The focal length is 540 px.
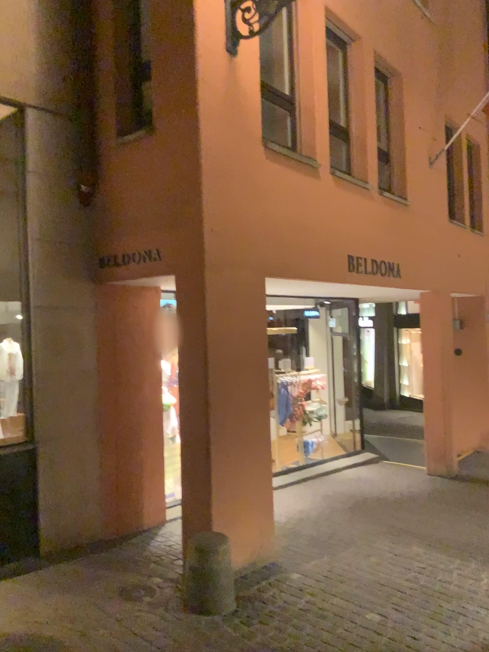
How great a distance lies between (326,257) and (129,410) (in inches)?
86.2

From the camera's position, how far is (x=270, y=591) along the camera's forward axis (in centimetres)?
356

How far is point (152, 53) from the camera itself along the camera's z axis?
12.5 feet

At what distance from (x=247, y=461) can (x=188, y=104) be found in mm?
2597

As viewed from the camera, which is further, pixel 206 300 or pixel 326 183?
pixel 326 183

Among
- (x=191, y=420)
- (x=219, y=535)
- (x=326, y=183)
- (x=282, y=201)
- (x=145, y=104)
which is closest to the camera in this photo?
(x=219, y=535)

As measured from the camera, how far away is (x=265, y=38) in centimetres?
450

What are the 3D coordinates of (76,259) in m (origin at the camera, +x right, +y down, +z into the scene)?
(-1.33, -0.47, 4.32)

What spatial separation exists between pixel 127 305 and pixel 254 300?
1215 mm

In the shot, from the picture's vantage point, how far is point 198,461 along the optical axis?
3.68 metres

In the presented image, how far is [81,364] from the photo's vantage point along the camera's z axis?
4379 mm

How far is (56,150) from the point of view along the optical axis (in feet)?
13.8

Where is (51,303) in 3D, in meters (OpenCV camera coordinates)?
(-1.48, -0.12, 4.18)

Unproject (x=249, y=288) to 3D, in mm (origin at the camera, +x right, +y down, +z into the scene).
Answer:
(48, -240, 4195)

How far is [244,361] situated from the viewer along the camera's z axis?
409 cm

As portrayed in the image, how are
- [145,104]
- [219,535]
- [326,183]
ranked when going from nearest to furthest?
1. [219,535]
2. [145,104]
3. [326,183]

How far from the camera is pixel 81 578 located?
362cm

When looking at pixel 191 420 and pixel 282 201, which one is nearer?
pixel 191 420

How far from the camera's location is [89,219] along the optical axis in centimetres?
433

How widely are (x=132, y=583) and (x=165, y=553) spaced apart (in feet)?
1.77

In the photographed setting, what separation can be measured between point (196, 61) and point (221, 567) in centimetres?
334

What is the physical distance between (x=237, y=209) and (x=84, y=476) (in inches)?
96.3
